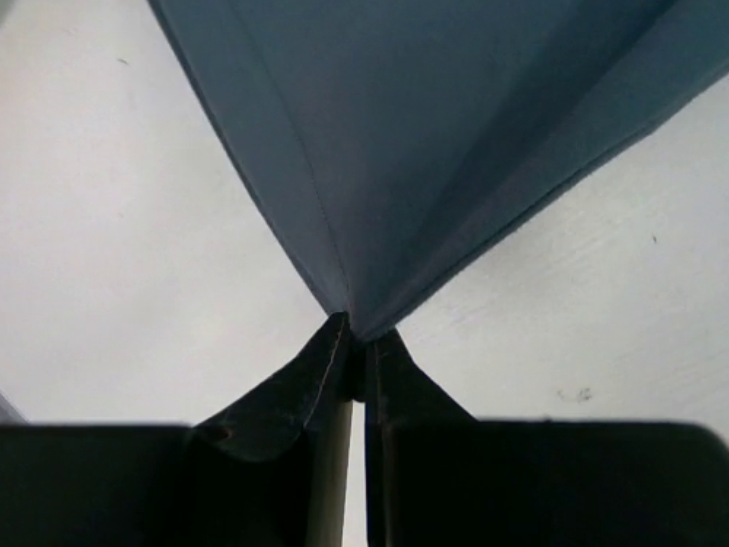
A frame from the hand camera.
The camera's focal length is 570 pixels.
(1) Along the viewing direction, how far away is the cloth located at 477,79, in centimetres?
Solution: About 22.9 cm.
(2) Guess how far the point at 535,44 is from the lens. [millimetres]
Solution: About 219 mm.
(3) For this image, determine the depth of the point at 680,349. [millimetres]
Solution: About 266 mm.
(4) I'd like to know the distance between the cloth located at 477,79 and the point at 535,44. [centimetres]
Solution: About 2.6 cm.
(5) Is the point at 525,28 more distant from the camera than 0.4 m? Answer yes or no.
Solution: No.
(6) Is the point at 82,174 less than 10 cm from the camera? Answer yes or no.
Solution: No.
